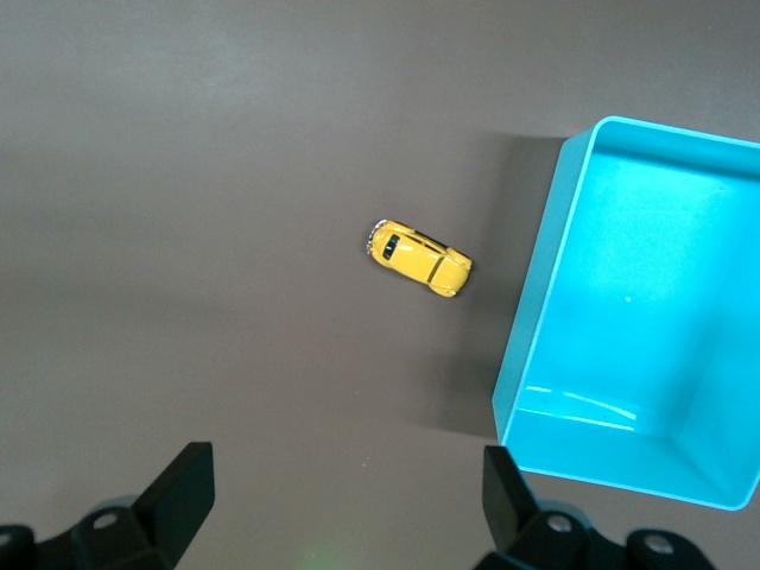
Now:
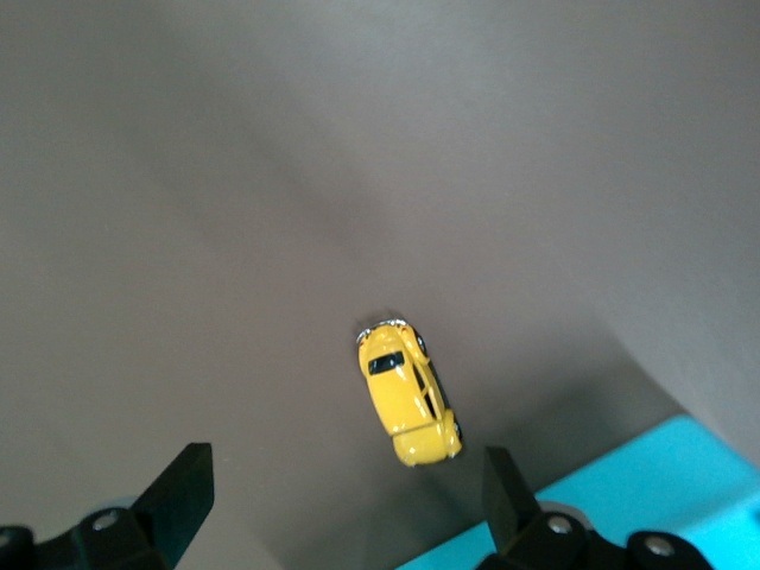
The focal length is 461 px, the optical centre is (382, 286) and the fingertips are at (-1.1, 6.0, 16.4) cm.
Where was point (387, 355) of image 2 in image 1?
[388, 242]
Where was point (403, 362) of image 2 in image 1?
[399, 238]
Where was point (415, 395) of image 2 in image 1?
[421, 250]
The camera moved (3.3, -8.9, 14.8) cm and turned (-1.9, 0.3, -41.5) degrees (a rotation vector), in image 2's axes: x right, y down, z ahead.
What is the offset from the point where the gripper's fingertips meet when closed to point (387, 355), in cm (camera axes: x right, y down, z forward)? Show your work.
Same point in image 1: (388, 242)
Lens distortion: small
With the camera's turn undone = (388, 242) rotated by (1.9, -0.3, 41.5) degrees = (419, 242)
Shift in y = 242 - 355 = -113 px
Pixels from centre = 242 - 286 = -44 px
Depth = (focal length * move down - pixels from centre * move ahead) / shift = (461 * (-8.9) - (-44) * 14.8) / (-113) = (-4102.9 - (-651.2)) / (-113) = -3451.7 / (-113) = 30.5 cm
Right of the camera = (x - centre x) * depth / focal length = (387 - 382) * 30.5 / 461 = 0.3 cm
Down from the camera = (y - centre y) * depth / focal length = (355 - 286) * 30.5 / 461 = 4.6 cm
Offset = (right, down, depth) - fingertips = (0.3, 4.6, 30.5) - (-1.1, 6.0, 16.4) = (1.4, -1.4, 14.1) cm
Would the fingertips close on that exact spot? no
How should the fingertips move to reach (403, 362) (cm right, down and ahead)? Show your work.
Same point in image 1: (399, 238)
Lens distortion: small
With the camera's turn undone = (399, 238) rotated by (1.9, -0.3, 41.5) degrees = (430, 246)
Shift in y = 246 - 362 = -116 px
Pixels from centre = 246 - 286 = -40 px
Depth = (focal length * move down - pixels from centre * move ahead) / shift = (461 * (-8.9) - (-40) * 14.8) / (-116) = (-4102.9 - (-592)) / (-116) = -3510.9 / (-116) = 30.3 cm
Right of the camera = (x - centre x) * depth / focal length = (403 - 382) * 30.3 / 461 = 1.4 cm
Down from the camera = (y - centre y) * depth / focal length = (362 - 286) * 30.3 / 461 = 5.0 cm
Offset = (right, down, depth) - fingertips = (1.4, 5.0, 30.3) - (-1.1, 6.0, 16.4) = (2.5, -1.0, 13.9) cm
Would the fingertips close on that exact spot? no
